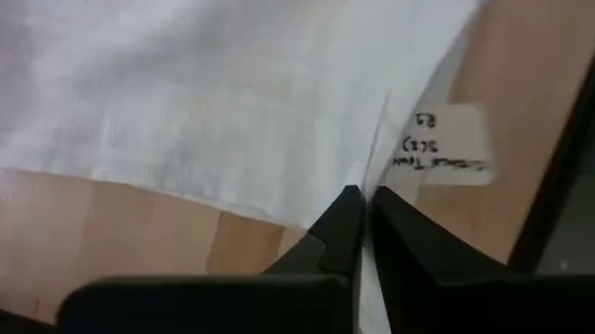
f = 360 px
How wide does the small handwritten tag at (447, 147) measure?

about 0.058 m

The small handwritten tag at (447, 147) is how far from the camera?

about 0.234 m

